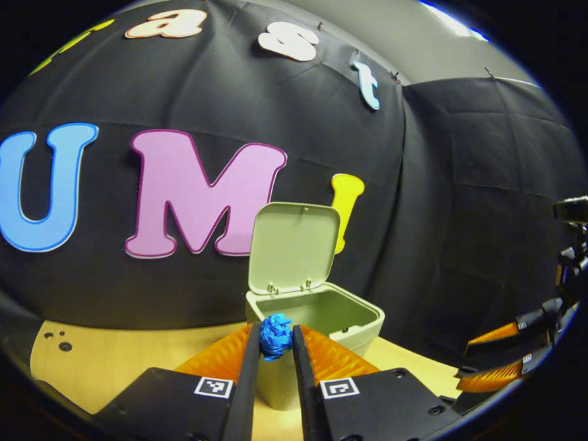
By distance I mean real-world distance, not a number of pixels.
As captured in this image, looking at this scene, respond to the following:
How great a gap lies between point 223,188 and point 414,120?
101.3cm

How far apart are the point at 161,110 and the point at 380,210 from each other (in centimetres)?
86.6

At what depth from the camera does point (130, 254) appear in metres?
0.341

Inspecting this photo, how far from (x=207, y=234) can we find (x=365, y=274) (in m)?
0.764

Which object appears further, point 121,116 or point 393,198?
point 393,198

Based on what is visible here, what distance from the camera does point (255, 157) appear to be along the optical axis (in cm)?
46.3

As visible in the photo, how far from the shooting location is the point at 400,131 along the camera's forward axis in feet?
2.927

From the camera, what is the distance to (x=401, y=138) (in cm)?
90.3

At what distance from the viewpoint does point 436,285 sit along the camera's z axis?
2.518 ft

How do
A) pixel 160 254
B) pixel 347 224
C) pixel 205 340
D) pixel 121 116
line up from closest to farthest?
pixel 121 116
pixel 160 254
pixel 205 340
pixel 347 224

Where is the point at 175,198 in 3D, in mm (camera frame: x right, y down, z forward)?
(-236, -54, 376)

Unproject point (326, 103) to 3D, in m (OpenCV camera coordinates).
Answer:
(0.112, -0.412, 0.558)

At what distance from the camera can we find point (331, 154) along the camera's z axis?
60.7cm

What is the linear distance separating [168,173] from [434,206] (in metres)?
0.997

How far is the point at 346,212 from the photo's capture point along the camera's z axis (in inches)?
27.62

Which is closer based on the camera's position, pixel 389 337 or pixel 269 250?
pixel 269 250

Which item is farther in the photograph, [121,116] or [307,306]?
[307,306]

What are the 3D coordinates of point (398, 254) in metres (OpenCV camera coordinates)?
(0.516, 0.179, 0.929)

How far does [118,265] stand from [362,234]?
80.9 centimetres

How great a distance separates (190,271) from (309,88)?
656 mm

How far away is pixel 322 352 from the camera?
89 mm

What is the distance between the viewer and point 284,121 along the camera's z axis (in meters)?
0.486

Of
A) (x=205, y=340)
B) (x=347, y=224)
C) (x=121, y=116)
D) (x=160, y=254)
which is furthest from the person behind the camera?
(x=347, y=224)
